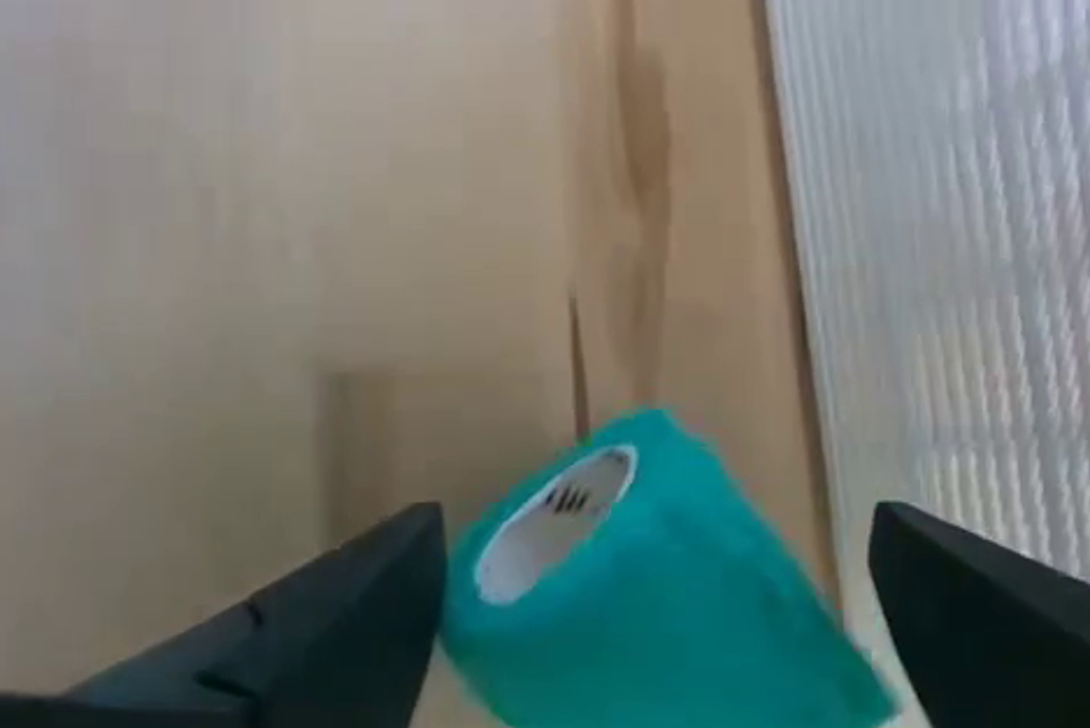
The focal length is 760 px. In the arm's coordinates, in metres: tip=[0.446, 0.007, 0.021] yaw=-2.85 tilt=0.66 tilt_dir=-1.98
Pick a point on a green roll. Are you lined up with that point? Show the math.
Green roll: at (658, 617)
Where the gripper would land, going straight down: (591, 539)
Gap right in the image ≈ -0.015 m (as if seen from straight overhead; perspective puts the point's pixel right of the landing spot)
Gap up in the image ≈ -0.007 m
Image right, in the arm's axes = (cos(yaw), sin(yaw)) = (cos(-2.85), sin(-2.85)) = (-0.958, -0.287)
Image up, in the arm's axes = (-sin(yaw), cos(yaw)) = (0.287, -0.958)
Move = gap right · image right + gap up · image up = -0.015 · (-0.958, -0.287) + (-0.007) · (0.287, -0.958) = (0.012, 0.011) m
Target = tip + move = (0.446, 0.007) + (0.012, 0.011) = (0.458, 0.018) m
Length of the move = √(0.012² + 0.011²) = 0.016 m
Lined up (within 0.02 m)? 0.016 < 0.02, so yes
